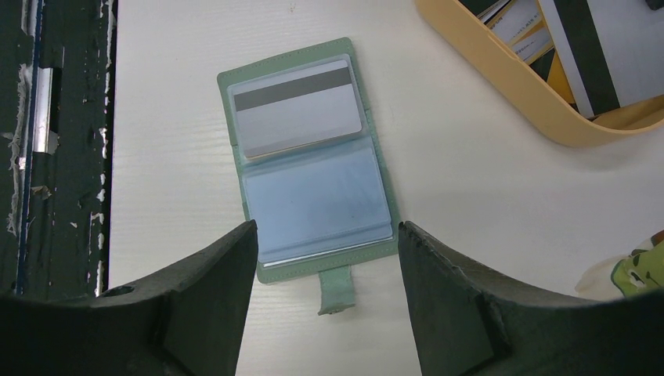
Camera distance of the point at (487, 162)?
0.235 m.
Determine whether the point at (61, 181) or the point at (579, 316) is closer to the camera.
The point at (579, 316).
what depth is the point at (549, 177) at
0.230 m.
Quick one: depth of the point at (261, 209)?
0.234 m.
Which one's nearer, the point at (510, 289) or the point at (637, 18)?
The point at (510, 289).
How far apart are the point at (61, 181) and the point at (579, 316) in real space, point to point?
0.318 m.
